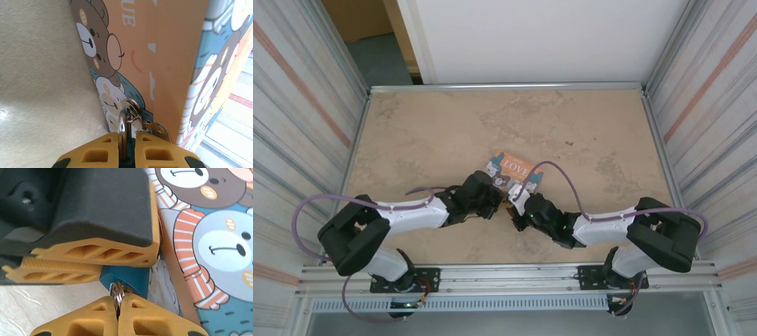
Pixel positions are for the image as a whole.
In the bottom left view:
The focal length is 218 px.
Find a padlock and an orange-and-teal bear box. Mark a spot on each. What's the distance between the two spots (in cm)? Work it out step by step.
Padlock: at (127, 276), depth ≈ 9.5 cm
Orange-and-teal bear box: at (230, 207), depth ≈ 10.7 cm
Gap in the image plane ≈ 6.0 cm
Depth gap = 10.7 - 9.5 = 1.2 cm
Straight-line distance = √(gap in the image plane² + depth gap²) = √(6.0² + 1.2²) = 6.1 cm
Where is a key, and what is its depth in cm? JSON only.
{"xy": [117, 290], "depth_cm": 9.1}
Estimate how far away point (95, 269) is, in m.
0.094
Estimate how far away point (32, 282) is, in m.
0.089
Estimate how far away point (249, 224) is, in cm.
10.2
